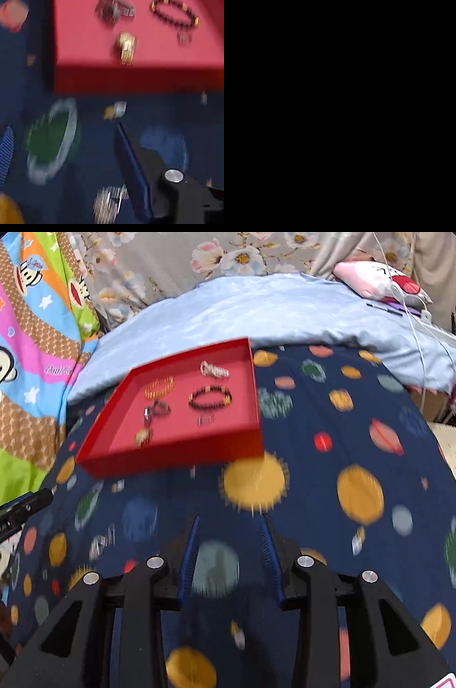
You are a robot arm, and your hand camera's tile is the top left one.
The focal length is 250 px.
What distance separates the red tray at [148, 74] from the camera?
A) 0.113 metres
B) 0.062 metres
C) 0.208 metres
C)
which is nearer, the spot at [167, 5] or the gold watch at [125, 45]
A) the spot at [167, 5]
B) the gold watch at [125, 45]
B)
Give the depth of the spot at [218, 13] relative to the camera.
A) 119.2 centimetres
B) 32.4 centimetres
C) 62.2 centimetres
B)
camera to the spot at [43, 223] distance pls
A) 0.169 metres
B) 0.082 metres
A)
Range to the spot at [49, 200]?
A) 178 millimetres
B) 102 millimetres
A)
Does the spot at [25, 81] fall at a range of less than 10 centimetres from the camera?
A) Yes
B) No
B)
